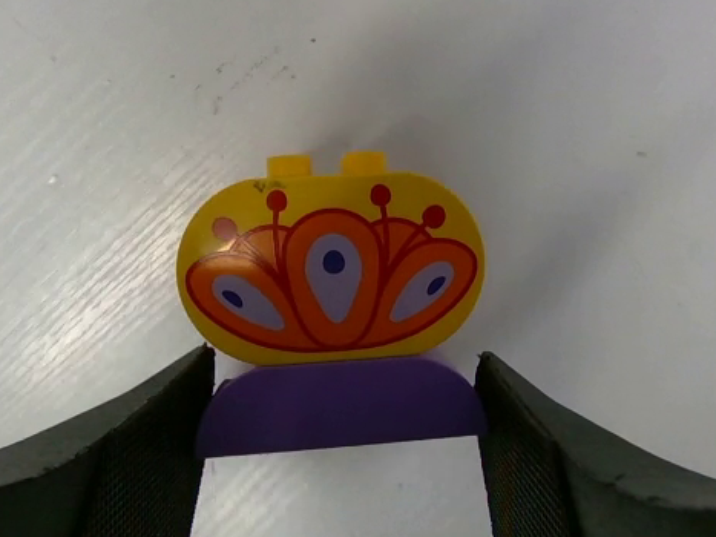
What's the depth of the yellow oval lego near (330,269) in this frame? A rough figure will do. Say it as you would aloud.
Answer: five inches
Work out whether the surface at (86,149) or the purple lego near (341,407) is the more distant one.
Answer: the surface at (86,149)
Give me the depth of the surface at (693,267). A rough figure will do. Say it as you would aloud.
Answer: eight inches
What's the z-distance of the surface at (244,237) from the camera? A rough figure will do. Say it as you would aloud.
Answer: five inches
distance from camera to the surface at (307,425)? A rough figure will do. Say it as you would aloud.
Answer: five inches
Report the depth value at the surface at (25,345). A rough figure will do. Say it as you would aloud.
Answer: seven inches
